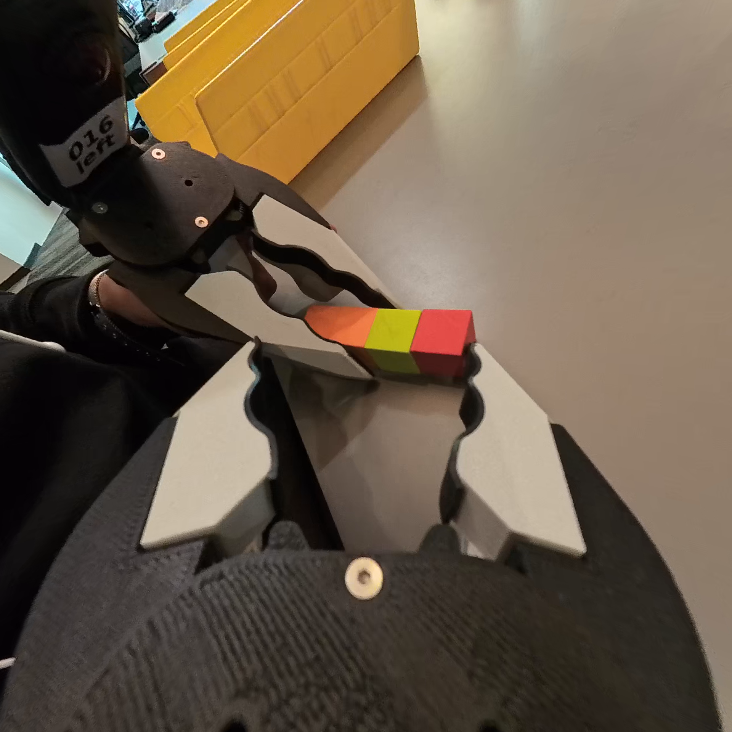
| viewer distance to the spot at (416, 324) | 6.2 inches. |
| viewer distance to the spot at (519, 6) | 12.9 inches. |
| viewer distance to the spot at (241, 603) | 1.8 inches. |
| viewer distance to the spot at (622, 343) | 5.5 inches. |
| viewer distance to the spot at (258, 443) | 3.1 inches. |
